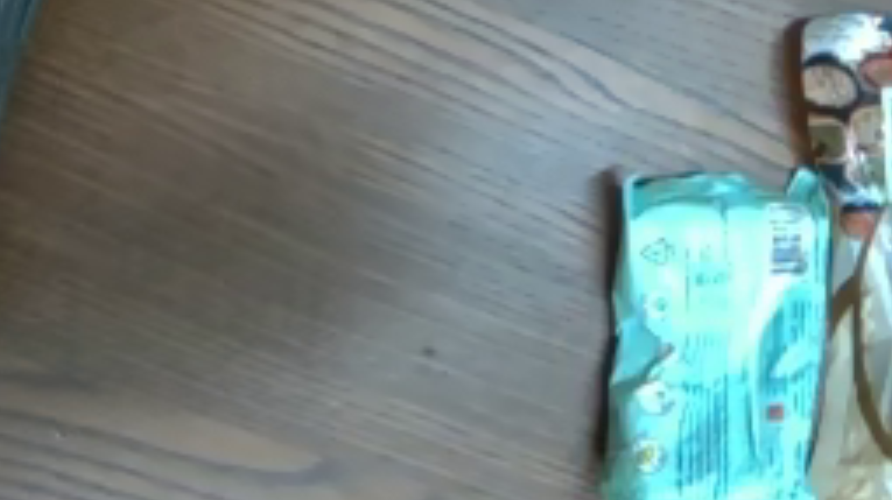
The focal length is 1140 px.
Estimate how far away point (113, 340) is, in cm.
36.8
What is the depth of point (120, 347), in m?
0.369
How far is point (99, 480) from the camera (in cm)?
37.0
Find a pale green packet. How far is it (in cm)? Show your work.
Pixel: (725, 239)
Edges: (617, 346), (820, 356)
Apparent size = √((820 - 617)² + (356 - 346)²) = 203 px
Real size ≈ 6.9 cm
Depth = focal length · real size / apparent size = 1140 · 6.9 / 203 = 38.7 cm
